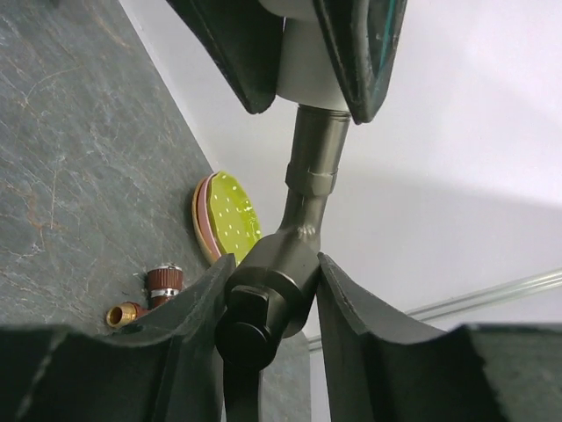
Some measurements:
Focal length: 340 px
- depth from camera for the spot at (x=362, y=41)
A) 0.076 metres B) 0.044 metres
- A
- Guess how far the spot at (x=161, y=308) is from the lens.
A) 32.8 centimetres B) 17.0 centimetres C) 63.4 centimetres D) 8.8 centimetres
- D
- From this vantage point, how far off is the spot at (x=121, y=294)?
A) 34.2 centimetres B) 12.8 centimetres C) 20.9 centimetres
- A
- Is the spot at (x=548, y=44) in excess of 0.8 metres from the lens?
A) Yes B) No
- B
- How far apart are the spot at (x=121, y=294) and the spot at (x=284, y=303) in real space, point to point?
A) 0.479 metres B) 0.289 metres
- B
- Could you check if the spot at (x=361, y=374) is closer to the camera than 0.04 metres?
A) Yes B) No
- B
